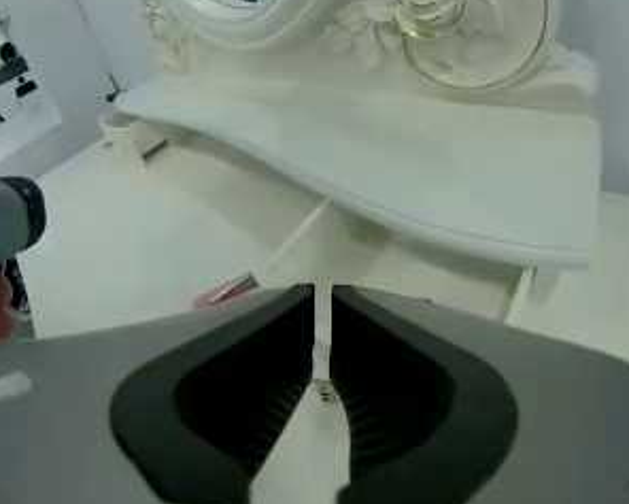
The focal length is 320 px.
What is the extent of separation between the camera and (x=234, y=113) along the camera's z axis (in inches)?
12.97

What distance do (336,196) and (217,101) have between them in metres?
0.266

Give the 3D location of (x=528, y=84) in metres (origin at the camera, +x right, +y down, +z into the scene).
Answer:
(0.156, -0.109, 0.180)

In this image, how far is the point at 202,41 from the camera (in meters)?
0.400

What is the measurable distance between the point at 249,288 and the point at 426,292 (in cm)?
14.5

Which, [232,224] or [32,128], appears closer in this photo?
[232,224]

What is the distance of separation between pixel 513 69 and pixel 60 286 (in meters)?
0.506

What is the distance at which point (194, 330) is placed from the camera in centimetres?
8.3

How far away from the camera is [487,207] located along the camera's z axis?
0.164 m

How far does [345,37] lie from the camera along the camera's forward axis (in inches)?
9.83

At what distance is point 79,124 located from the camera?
0.993 meters

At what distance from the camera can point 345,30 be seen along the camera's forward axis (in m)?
0.244

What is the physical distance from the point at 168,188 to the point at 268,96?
0.199m

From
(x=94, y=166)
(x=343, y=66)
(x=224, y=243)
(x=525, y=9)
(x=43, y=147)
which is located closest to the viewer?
(x=525, y=9)

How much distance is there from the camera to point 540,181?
0.533ft

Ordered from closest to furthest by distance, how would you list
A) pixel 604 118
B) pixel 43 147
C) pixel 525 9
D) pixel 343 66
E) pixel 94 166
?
pixel 525 9 → pixel 604 118 → pixel 343 66 → pixel 94 166 → pixel 43 147

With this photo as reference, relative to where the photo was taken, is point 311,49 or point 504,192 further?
point 311,49

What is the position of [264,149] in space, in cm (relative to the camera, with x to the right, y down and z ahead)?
(-4.3, -8.3, 25.9)

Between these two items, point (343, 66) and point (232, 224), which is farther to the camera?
point (232, 224)

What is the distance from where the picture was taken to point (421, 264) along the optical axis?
240mm

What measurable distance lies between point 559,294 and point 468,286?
0.232 feet

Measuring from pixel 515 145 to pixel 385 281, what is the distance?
0.133 m

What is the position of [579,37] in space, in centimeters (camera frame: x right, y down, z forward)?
(20.8, -14.7, 16.3)
